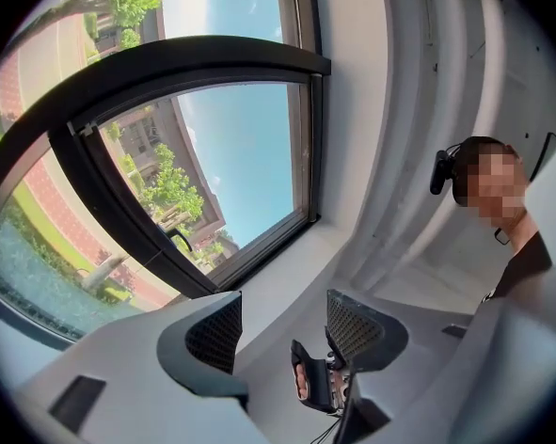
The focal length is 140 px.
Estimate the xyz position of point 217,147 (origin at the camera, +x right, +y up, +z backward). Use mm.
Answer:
(-192, 237, -406)

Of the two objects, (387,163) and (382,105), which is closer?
(382,105)

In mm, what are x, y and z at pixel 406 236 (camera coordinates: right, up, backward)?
(741, -83, -642)

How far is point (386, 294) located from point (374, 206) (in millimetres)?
1278

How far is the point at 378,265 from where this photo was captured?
3.020 feet

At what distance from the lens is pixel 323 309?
1.292 meters

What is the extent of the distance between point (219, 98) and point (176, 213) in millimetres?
377

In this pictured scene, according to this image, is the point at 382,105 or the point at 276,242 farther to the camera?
the point at 276,242

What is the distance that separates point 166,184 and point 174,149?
0.348 feet

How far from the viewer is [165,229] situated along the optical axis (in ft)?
1.305

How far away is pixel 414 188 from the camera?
19.56 inches

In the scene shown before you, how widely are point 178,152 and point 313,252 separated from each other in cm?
72.7

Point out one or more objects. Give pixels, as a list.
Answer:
- window [220, 163]

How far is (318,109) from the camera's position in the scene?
444mm

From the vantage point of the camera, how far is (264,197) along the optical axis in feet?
2.132

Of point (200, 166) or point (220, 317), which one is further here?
point (200, 166)

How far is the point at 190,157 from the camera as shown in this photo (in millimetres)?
370

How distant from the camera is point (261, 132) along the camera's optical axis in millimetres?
462
